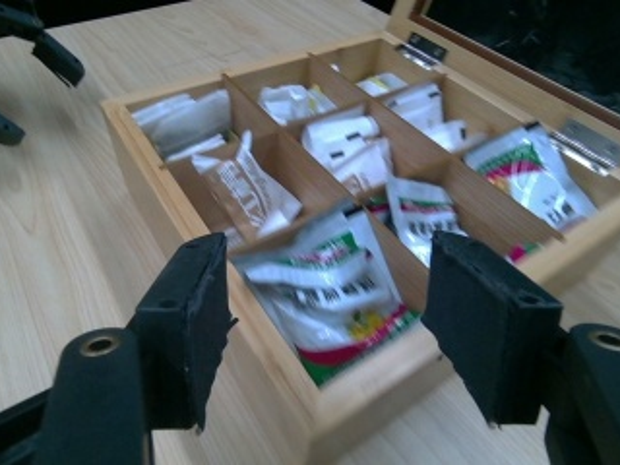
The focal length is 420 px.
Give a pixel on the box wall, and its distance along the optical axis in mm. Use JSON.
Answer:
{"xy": [165, 208], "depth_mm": 197}

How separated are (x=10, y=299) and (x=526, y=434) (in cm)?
29.3

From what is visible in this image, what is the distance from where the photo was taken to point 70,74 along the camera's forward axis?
33.9 cm

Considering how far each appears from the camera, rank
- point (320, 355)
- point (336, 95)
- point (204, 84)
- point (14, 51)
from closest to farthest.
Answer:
point (320, 355) → point (204, 84) → point (336, 95) → point (14, 51)

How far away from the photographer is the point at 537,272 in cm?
18.6

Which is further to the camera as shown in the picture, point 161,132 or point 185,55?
point 185,55

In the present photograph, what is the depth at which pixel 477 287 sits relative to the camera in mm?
80

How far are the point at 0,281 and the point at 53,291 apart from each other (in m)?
0.035

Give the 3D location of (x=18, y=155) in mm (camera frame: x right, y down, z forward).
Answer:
(-233, -61, 325)

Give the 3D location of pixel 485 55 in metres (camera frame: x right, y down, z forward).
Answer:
(0.120, -0.122, 0.294)

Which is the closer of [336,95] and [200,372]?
[200,372]

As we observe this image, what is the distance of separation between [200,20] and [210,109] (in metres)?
0.311

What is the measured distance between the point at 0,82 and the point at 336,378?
44.2 centimetres

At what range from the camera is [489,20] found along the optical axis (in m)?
0.306

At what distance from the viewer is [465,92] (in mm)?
291

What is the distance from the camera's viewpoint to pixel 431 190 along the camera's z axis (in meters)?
0.232

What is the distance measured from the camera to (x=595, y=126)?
0.250m

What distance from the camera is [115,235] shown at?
278mm
